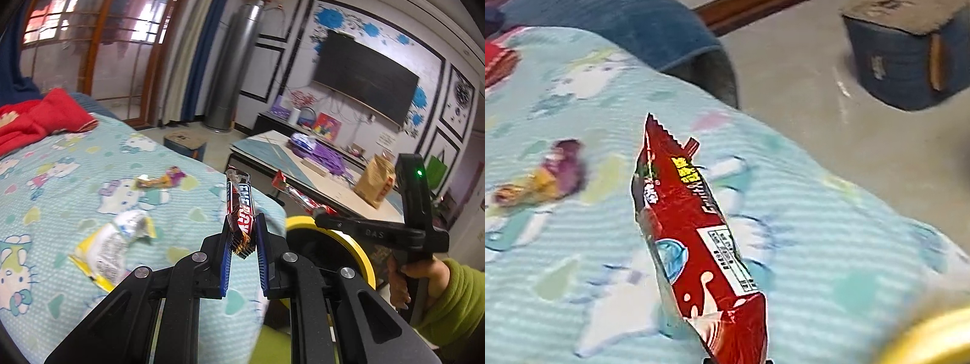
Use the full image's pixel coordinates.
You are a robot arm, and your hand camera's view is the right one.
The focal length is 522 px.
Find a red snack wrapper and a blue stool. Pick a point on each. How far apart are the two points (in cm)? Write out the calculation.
Red snack wrapper: pixel (694, 253), depth ≈ 13.7 cm
Blue stool: pixel (911, 49), depth ≈ 109.0 cm
Difference in the image plane ≈ 61.8 cm
Depth difference = 109.0 - 13.7 = 95.3 cm
Total distance = √(difference in the image plane² + depth difference²) = √(61.8² + 95.3²) = 113.6 cm
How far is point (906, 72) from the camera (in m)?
1.144
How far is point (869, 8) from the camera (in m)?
1.154
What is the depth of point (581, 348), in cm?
22.0
